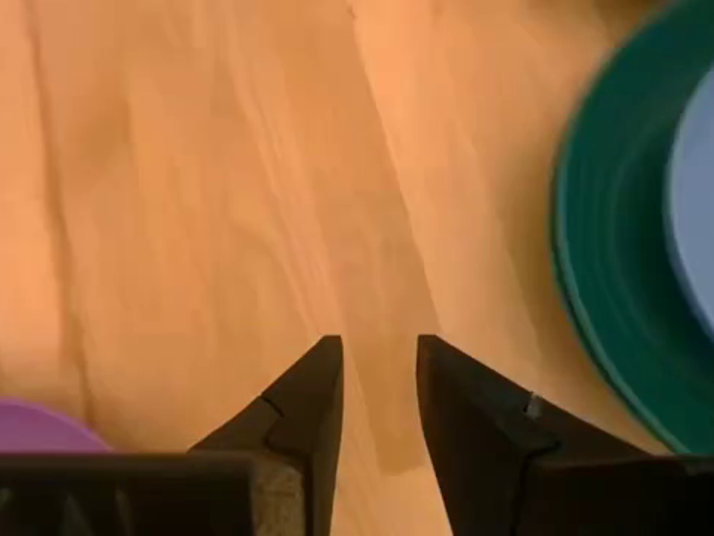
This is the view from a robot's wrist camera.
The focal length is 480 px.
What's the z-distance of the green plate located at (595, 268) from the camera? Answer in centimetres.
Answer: 22.8 centimetres, roughly.
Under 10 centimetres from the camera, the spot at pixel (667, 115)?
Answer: No.
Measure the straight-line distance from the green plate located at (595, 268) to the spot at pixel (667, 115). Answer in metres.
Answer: The distance is about 0.082 metres.
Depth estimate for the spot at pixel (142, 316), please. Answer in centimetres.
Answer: That's 25.3 centimetres.
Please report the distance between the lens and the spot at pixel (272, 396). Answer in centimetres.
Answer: It's 7.3 centimetres away.
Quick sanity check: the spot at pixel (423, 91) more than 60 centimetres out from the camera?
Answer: No.
